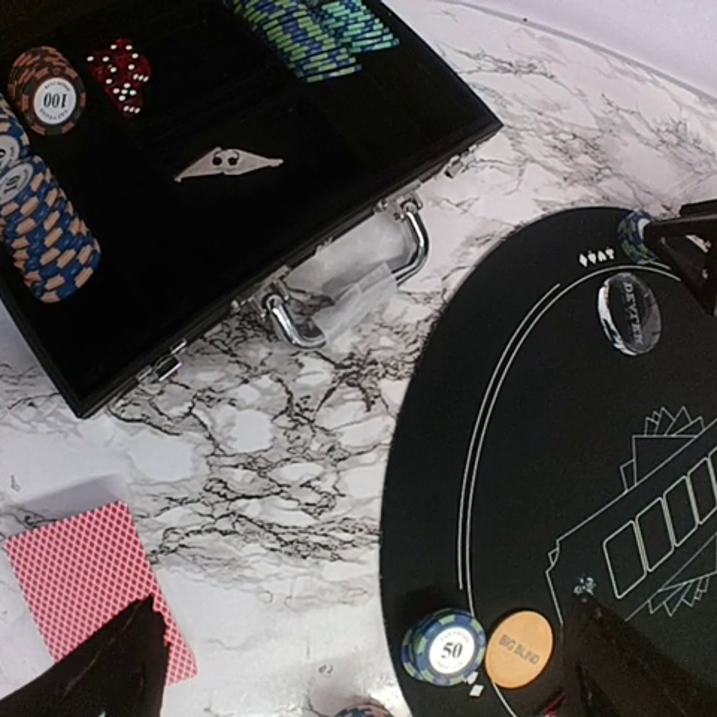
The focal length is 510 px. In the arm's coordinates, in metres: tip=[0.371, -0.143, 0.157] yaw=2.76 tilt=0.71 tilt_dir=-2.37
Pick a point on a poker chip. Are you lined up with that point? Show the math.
Poker chip: pixel (442, 650)
Going straight down, the gripper lands at: (264, 540)
Error right in the image ≈ 0.085 m
Error up in the image ≈ -0.061 m
Image right, in the arm's axes = (cos(yaw), sin(yaw)) = (cos(2.76), sin(2.76)) = (-0.928, 0.372)
Image up, in the arm's axes = (-sin(yaw), cos(yaw)) = (-0.372, -0.928)
Move = error right × image right + error up × image up = 0.085 × (-0.928, 0.372) + (-0.061) × (-0.372, -0.928) = (-0.056, 0.088) m
Target = tip + move = (0.371, -0.143) + (-0.056, 0.088) = (0.315, -0.055) m
Length of the move = √((-0.056)² + 0.088²) = 0.104 m
Lined up (within 0.02 m)? 0.104 ≥ 0.02, so no
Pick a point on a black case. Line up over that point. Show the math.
Black case: pixel (190, 245)
Going straight down, the gripper lands at: (264, 540)
Error right in the image ≈ -0.041 m
Error up in the image ≈ 0.139 m
Image right, in the arm's axes = (cos(yaw), sin(yaw)) = (cos(2.76), sin(2.76)) = (-0.928, 0.372)
Image up, in the arm's axes = (-sin(yaw), cos(yaw)) = (-0.372, -0.928)
Move = error right × image right + error up × image up = -0.041 × (-0.928, 0.372) + 0.139 × (-0.372, -0.928) = (-0.014, -0.144) m
Target = tip + move = (0.371, -0.143) + (-0.014, -0.144) = (0.357, -0.287) m
Length of the move = √((-0.014)² + (-0.144)²) = 0.145 m
Lined up to begin with (within 0.02 m)? 0.145 ≥ 0.02, so no
